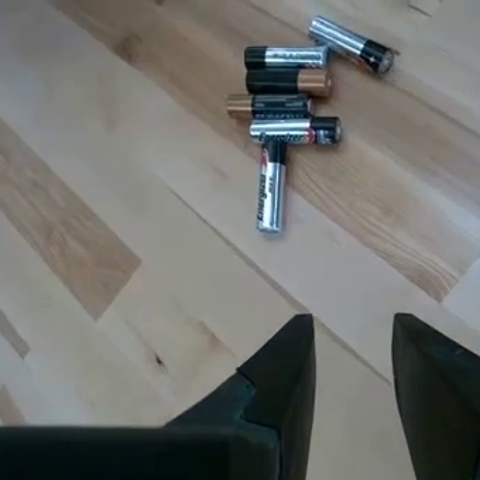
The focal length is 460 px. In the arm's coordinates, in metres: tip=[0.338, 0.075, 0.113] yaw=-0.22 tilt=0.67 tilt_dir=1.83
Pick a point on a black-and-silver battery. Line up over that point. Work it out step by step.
Black-and-silver battery: pixel (305, 132)
Spot straight below the gripper: (414, 349)
Offset right in the picture ≈ -0.049 m
Offset up in the picture ≈ 0.113 m
Picture right, in the arm's axes = (cos(yaw), sin(yaw)) = (cos(-0.22), sin(-0.22)) = (0.976, -0.218)
Picture up, in the arm's axes = (-sin(yaw), cos(yaw)) = (0.218, 0.976)
Move = offset right × picture right + offset up × picture up = -0.049 × (0.976, -0.218) + 0.113 × (0.218, 0.976) = (-0.023, 0.121) m
Goal = tip + move = (0.338, 0.075) + (-0.023, 0.121) = (0.315, 0.196) m
Length of the move = √((-0.023)² + 0.121²) = 0.123 m
Lined up before moving (within 0.02 m)? 0.123 ≥ 0.02, so no
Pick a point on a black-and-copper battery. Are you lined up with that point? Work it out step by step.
Black-and-copper battery: pixel (283, 82)
Spot straight below the gripper: (414, 349)
Offset right in the picture ≈ -0.061 m
Offset up in the picture ≈ 0.145 m
Picture right, in the arm's axes = (cos(yaw), sin(yaw)) = (cos(-0.22), sin(-0.22)) = (0.976, -0.218)
Picture up, in the arm's axes = (-sin(yaw), cos(yaw)) = (0.218, 0.976)
Move = offset right × picture right + offset up × picture up = -0.061 × (0.976, -0.218) + 0.145 × (0.218, 0.976) = (-0.028, 0.155) m
Goal = tip + move = (0.338, 0.075) + (-0.028, 0.155) = (0.310, 0.230) m
Length of the move = √((-0.028)² + 0.155²) = 0.158 m
Lined up (within 0.02 m)? 0.158 ≥ 0.02, so no
